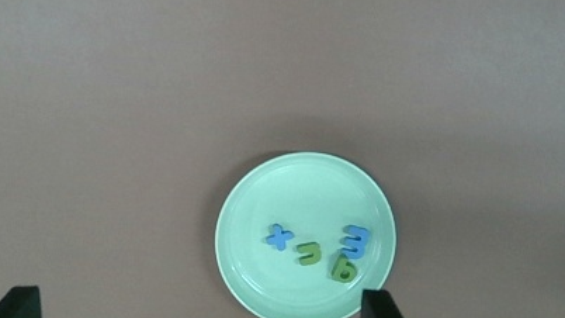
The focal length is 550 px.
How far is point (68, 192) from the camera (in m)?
0.614
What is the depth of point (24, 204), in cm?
61.3
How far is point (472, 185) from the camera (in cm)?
62.8
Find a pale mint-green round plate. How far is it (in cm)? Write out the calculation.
Pixel: (309, 193)
Endpoints: (245, 305), (365, 172)
Apparent span = sqrt((365 - 245)^2 + (305 - 172)^2) = 179 px
True span ≈ 20.0 cm
Depth = focal length * true span / apparent span = 550 * 20.0 / 179 = 61.5 cm
